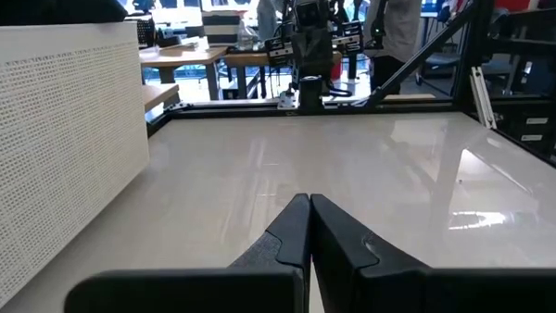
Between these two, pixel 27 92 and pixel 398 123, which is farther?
pixel 398 123

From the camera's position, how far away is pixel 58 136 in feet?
0.949

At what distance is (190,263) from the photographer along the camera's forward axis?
0.325m

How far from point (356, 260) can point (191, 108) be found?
802mm

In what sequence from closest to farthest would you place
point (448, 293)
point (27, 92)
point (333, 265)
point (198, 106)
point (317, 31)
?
point (448, 293)
point (333, 265)
point (27, 92)
point (317, 31)
point (198, 106)

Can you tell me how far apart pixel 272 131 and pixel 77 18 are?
0.418 metres

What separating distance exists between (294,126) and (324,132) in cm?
8.1

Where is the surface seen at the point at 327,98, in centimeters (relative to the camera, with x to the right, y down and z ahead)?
(13.1, -15.3, 79.2)

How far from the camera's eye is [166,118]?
0.767 metres

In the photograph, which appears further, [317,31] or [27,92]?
[317,31]

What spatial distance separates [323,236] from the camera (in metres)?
0.081

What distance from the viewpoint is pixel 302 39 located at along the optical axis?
22.82 inches

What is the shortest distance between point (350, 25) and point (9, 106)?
528mm

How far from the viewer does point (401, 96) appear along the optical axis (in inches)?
30.68

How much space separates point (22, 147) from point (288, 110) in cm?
58.0

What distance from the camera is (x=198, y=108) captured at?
810 millimetres

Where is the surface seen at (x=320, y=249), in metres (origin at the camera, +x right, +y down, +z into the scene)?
(0.012, 0.027, 0.086)

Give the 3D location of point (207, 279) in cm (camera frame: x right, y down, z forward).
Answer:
(-0.8, 1.5, 3.5)

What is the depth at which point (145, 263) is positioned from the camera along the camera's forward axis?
0.329m

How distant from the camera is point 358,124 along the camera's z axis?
698 mm

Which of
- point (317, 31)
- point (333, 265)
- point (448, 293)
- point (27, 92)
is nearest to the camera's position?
point (448, 293)

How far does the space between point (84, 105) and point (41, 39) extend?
0.244 feet

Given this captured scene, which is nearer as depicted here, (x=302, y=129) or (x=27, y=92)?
(x=27, y=92)
